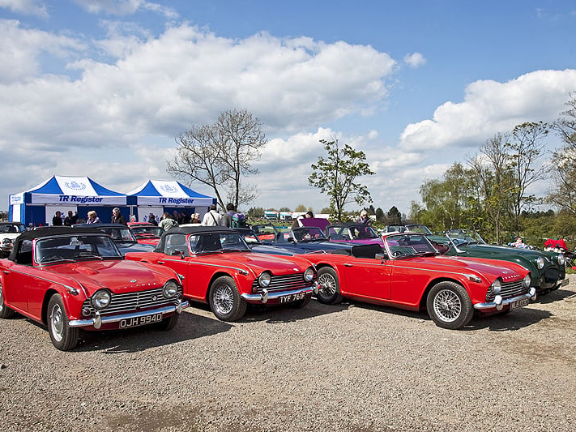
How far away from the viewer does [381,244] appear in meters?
8.28

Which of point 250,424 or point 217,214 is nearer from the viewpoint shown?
point 250,424

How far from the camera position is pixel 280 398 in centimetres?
425

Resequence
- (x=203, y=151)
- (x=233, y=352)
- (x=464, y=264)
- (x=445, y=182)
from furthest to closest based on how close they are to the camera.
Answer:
(x=445, y=182) > (x=203, y=151) > (x=464, y=264) > (x=233, y=352)

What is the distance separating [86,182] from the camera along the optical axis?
82.6ft

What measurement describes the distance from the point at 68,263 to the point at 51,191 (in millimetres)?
19573

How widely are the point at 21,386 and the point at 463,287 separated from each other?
580cm

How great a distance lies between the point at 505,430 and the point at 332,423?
4.52ft

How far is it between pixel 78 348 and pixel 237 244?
12.2ft

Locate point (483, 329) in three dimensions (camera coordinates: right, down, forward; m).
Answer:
(2.99, 1.74, 6.95)

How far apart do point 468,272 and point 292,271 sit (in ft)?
9.00

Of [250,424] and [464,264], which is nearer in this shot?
[250,424]

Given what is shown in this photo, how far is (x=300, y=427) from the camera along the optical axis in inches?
144

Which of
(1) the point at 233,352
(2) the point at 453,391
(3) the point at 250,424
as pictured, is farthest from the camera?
(1) the point at 233,352

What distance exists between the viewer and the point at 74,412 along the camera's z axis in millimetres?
3912

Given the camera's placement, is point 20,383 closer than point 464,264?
Yes

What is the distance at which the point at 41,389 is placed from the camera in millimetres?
4390

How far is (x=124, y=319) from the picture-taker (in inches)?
216

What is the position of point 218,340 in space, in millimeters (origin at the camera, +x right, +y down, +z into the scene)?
(-949, 1699, 6141)

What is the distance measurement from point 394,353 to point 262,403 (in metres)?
2.16

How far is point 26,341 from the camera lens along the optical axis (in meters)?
5.99

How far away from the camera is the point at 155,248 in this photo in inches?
381

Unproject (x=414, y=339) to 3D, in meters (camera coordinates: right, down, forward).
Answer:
(1.76, 1.72, 6.32)
